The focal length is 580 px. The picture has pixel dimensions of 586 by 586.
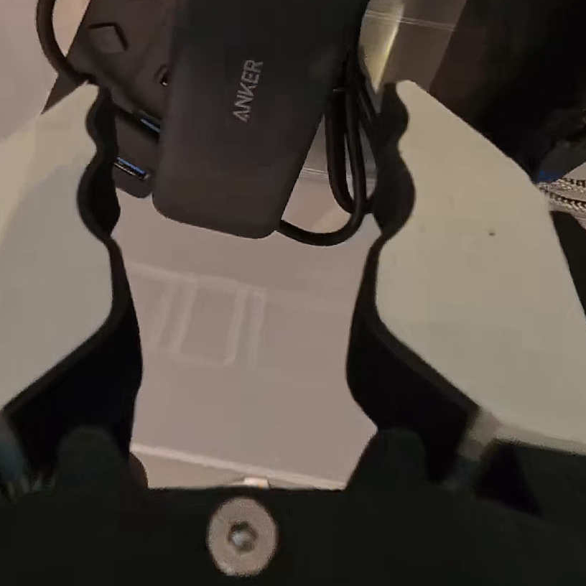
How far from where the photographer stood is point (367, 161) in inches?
7.16

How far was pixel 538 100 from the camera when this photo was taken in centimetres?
11.0

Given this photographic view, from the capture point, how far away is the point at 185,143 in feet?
0.479

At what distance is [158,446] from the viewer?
0.172 m

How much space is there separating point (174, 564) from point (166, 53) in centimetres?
12.5

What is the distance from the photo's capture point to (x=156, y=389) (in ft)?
0.581

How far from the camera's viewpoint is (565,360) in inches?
2.94

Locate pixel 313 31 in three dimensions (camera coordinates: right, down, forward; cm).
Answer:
(0.4, -5.6, 11.5)

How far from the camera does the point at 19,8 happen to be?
16.3 centimetres

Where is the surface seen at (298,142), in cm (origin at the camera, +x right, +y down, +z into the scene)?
(0.1, -3.9, 14.2)

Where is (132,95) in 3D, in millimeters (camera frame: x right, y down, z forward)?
(-47, -58, 158)

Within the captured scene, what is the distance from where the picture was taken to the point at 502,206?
0.092m

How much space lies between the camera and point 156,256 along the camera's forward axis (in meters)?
0.195
